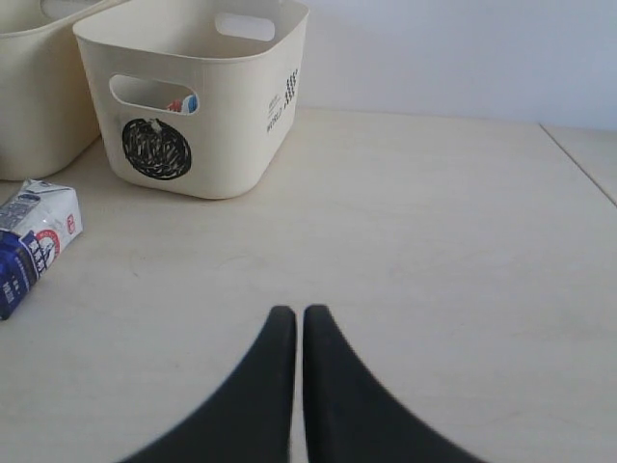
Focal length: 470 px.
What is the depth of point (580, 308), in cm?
38.2
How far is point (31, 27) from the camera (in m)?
0.590
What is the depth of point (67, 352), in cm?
31.2
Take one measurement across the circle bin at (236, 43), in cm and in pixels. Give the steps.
Physical size ≈ 21.5 cm
Opposite edges: (93, 99), (296, 99)
Size in pixels = 296 - 93 = 203 px
